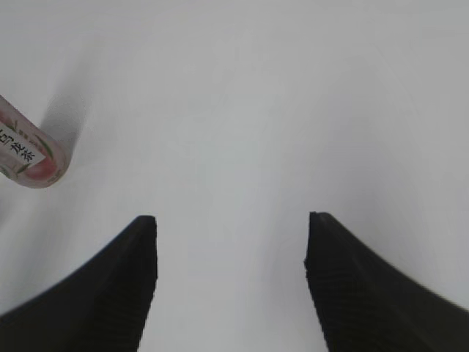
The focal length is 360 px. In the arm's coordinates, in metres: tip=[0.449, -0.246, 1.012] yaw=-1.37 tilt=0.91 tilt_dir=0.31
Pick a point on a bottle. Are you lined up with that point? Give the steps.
Bottle: pixel (34, 160)
Going straight down, the gripper lands at: (266, 308)
Offset right in the image ≈ -0.252 m
Offset up in the image ≈ 0.160 m
Image right, in the arm's axes = (cos(yaw), sin(yaw)) = (cos(-1.37), sin(-1.37)) = (0.199, -0.980)
Image up, in the arm's axes = (-sin(yaw), cos(yaw)) = (0.980, 0.199)
Move = offset right * image right + offset up * image up = -0.252 * (0.199, -0.980) + 0.160 * (0.980, 0.199) = (0.107, 0.279) m
Target = tip + move = (0.449, -0.246) + (0.107, 0.279) = (0.556, 0.033) m
Distance to move = sqrt(0.107^2 + 0.279^2) = 0.299 m
Lined up (within 0.02 m)? 0.299 >= 0.02, so no
